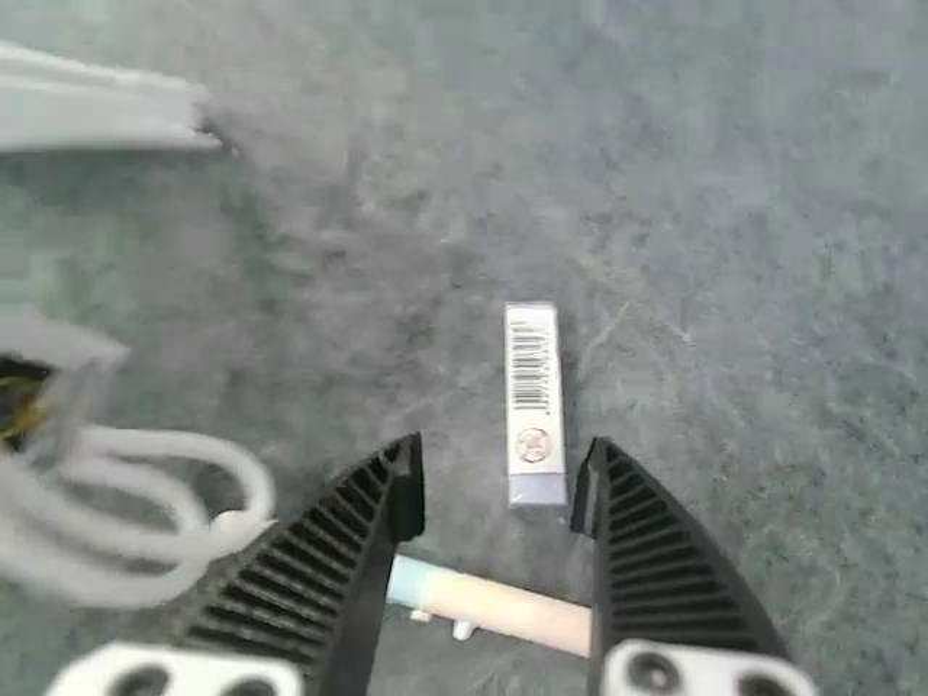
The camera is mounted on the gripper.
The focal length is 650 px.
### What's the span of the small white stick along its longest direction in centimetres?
roughly 6.4 centimeters

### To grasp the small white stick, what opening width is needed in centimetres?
roughly 1.7 centimeters

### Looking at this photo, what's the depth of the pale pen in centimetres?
roughly 18.2 centimeters

